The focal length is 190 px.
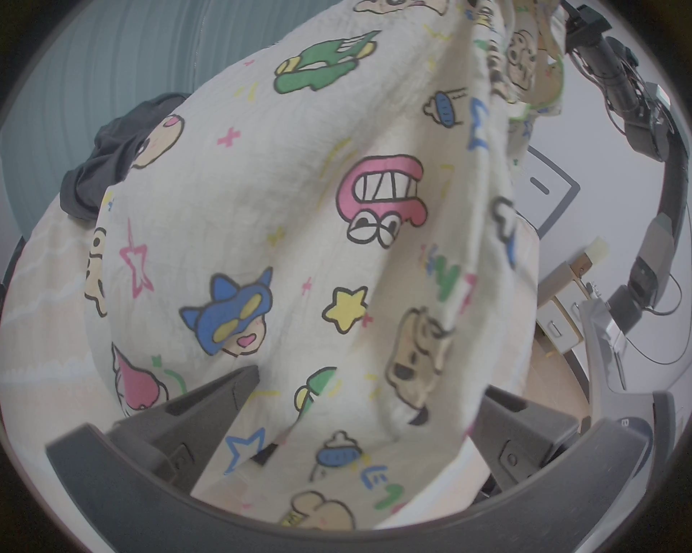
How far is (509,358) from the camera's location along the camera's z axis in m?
0.150
